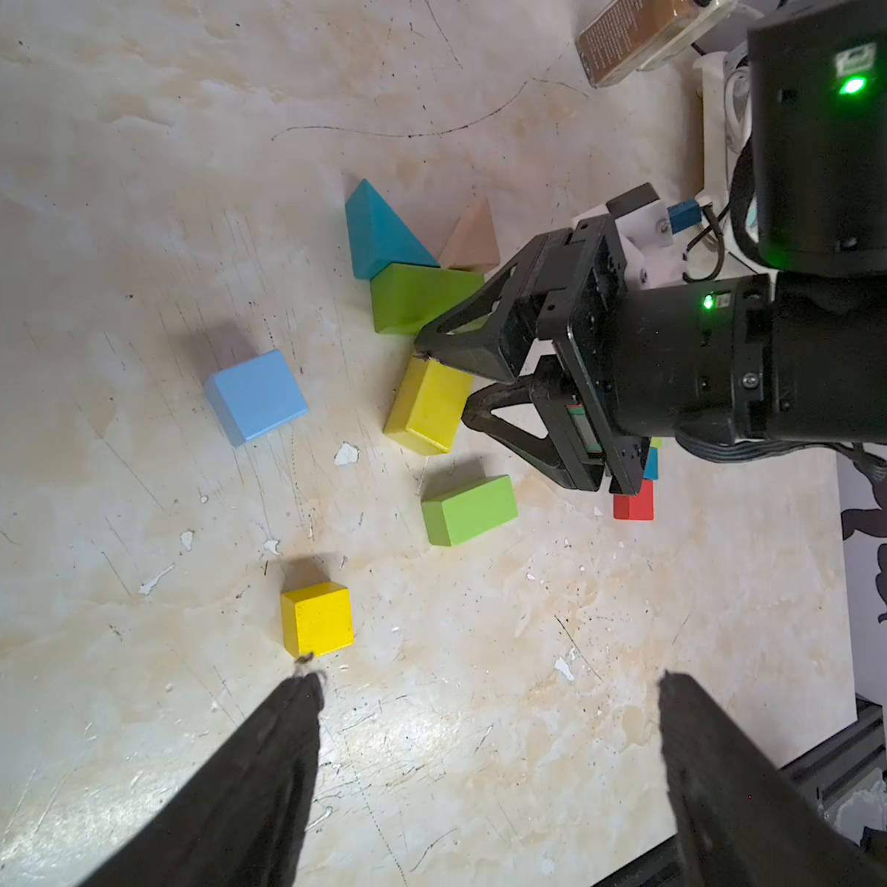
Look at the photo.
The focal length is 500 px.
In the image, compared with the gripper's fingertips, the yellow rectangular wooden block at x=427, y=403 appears higher.
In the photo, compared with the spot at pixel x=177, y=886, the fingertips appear higher.
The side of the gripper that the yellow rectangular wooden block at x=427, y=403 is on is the left.
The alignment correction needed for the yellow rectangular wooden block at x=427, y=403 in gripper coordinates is 2.8 centimeters to the left and 2.2 centimeters down.
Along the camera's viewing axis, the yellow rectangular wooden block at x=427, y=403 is 26.6 centimeters out.
